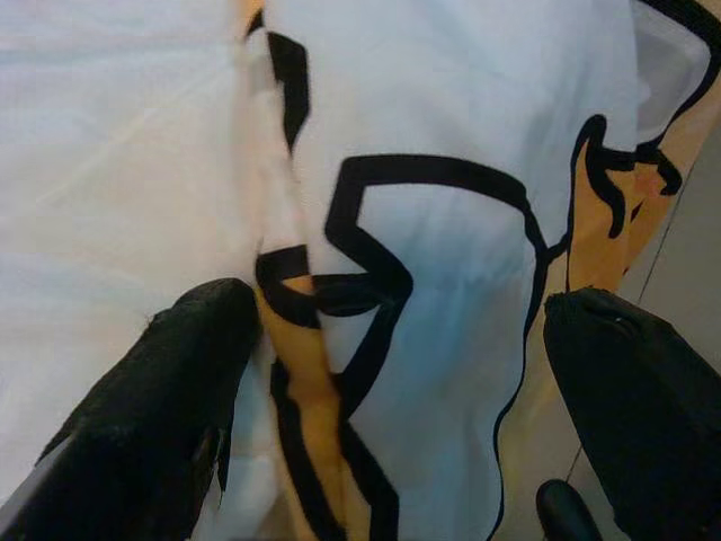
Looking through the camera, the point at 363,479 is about 9.6 centimetres away.
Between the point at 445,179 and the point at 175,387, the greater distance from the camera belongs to the point at 445,179.
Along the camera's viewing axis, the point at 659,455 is 6.5 centimetres out.
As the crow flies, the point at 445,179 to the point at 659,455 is 5.8 centimetres.
